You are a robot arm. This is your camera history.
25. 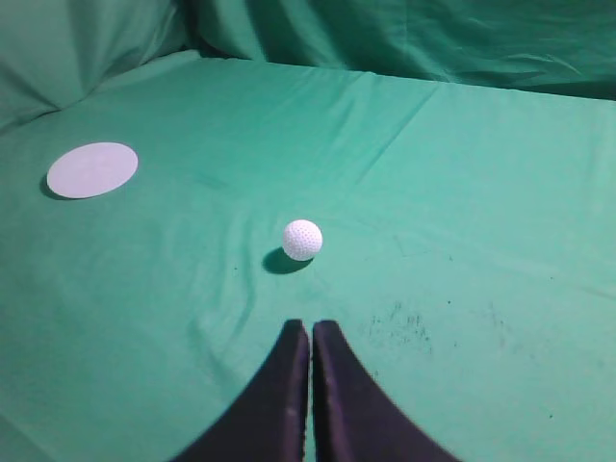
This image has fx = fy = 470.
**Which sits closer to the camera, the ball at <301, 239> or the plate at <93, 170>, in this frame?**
ball

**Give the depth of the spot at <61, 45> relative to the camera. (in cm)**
82.5

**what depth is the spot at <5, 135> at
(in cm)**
80.5

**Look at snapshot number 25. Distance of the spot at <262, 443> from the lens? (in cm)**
6.7

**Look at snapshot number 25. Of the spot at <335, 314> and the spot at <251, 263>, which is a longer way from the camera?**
spot at <251, 263>

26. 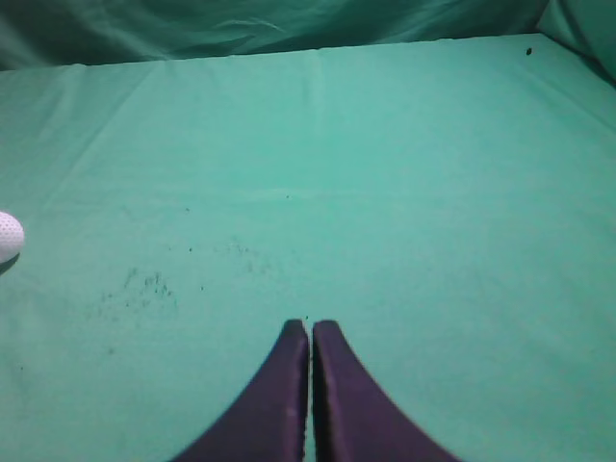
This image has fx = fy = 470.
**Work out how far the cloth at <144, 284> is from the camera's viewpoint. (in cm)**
33.2

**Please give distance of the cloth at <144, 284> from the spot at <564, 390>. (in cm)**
26.4

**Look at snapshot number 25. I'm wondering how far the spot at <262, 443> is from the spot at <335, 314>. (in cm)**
35.0

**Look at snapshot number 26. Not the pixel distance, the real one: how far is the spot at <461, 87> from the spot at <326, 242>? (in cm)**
29.1

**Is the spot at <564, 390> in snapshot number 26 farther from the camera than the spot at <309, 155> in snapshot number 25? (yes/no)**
no

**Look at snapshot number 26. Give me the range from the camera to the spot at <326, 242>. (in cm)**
34.8

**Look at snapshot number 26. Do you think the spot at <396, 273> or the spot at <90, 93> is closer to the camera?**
spot at <396, 273>

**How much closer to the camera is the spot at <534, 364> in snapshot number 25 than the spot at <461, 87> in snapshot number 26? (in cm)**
18.0

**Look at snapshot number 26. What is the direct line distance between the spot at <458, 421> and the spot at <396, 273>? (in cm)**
10.4

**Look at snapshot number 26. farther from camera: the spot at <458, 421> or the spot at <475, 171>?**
spot at <475, 171>

